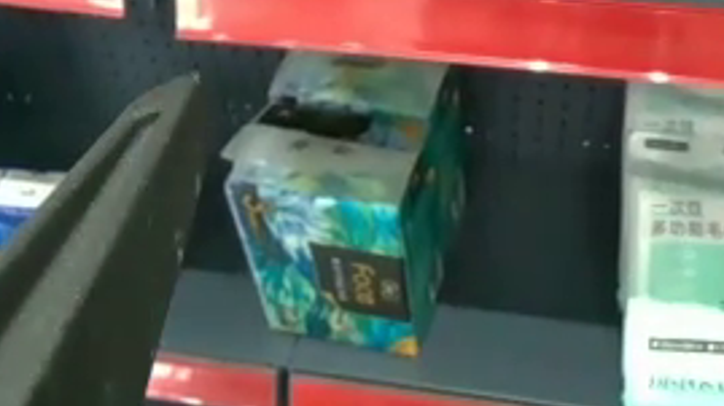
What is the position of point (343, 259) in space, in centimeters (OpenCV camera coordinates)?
(-1.1, 4.0, 65.0)

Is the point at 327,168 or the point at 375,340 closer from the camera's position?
the point at 327,168

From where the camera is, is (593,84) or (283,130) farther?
(593,84)

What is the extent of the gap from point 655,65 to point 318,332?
391mm

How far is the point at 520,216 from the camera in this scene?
827 mm

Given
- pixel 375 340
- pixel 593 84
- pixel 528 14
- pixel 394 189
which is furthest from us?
pixel 593 84

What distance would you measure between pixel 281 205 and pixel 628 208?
277 millimetres

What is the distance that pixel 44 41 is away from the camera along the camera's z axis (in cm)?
88.2

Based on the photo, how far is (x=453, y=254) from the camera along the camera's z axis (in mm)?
795

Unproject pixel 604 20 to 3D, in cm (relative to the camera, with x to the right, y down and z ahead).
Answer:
(11.9, -9.0, 41.8)

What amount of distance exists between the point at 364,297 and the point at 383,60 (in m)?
0.189

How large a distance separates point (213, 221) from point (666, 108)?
1.389 ft

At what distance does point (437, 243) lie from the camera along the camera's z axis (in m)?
0.724

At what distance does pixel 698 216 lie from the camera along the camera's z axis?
673 mm

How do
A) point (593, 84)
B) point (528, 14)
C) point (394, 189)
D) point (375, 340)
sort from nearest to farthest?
point (528, 14), point (394, 189), point (375, 340), point (593, 84)

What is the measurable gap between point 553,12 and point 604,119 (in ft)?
1.388

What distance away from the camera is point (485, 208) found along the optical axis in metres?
0.833

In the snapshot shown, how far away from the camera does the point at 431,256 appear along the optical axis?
0.718 meters

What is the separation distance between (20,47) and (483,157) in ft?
1.512

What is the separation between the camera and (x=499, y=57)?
438mm

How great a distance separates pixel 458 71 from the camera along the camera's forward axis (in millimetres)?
740

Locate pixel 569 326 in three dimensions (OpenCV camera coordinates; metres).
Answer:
(0.175, 0.104, 0.729)

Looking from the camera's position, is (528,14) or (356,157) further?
(356,157)
